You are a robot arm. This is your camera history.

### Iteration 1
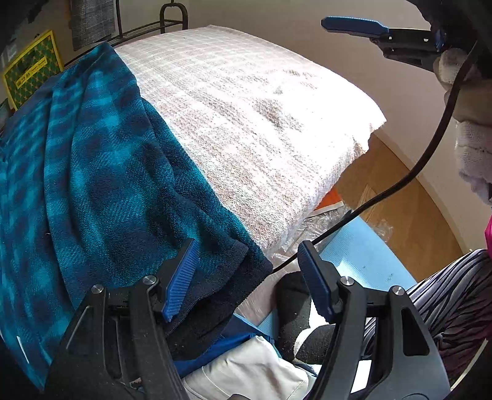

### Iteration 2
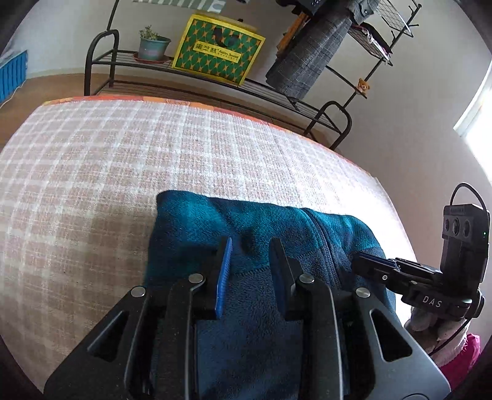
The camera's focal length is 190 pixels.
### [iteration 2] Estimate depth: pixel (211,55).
Approx. 63.8 centimeters.

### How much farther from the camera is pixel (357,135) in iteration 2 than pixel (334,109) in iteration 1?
106.7 centimeters.

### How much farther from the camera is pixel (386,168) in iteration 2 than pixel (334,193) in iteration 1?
52.1 centimeters.

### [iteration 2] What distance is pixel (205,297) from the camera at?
Approx. 6.5 centimeters.

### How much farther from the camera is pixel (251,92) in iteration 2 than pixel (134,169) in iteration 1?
69.4 centimeters.

